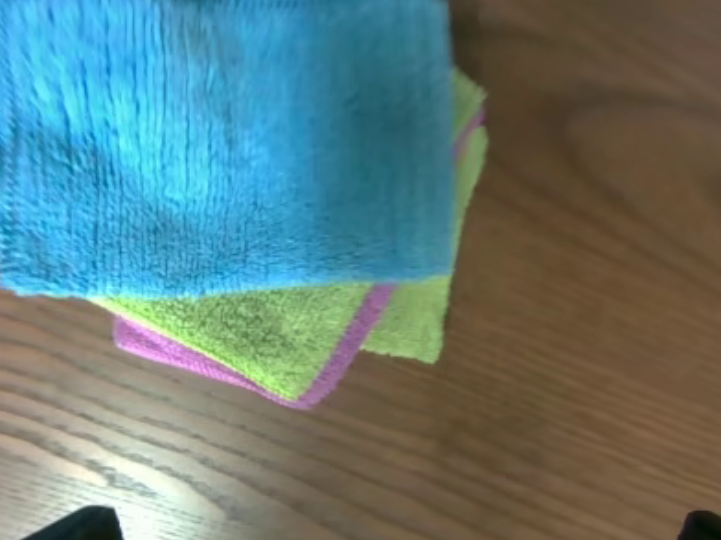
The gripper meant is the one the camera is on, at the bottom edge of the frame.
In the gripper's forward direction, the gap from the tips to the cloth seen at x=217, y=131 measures 5.7 inches.
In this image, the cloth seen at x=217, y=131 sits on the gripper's left.
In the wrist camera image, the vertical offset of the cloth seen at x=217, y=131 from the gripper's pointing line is 1.7 inches up.
